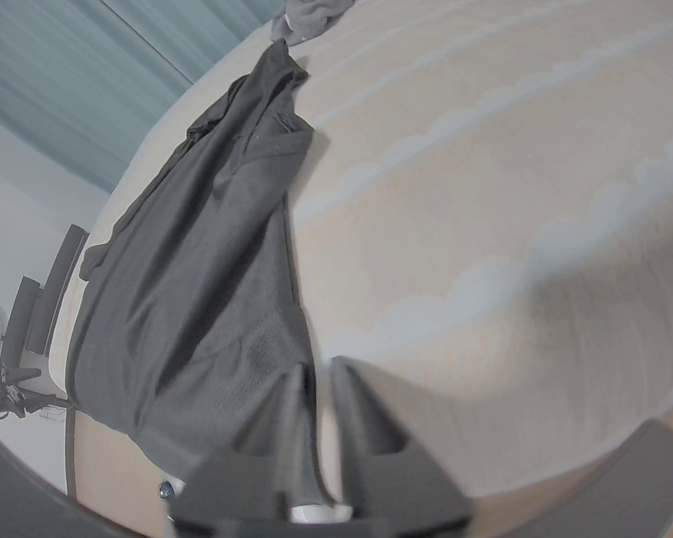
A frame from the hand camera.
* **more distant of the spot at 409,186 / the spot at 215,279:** The spot at 215,279.
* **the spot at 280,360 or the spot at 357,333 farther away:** The spot at 280,360.
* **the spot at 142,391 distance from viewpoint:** 16cm.
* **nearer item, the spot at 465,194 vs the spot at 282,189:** The spot at 465,194.
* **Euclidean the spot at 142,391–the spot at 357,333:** 21cm.
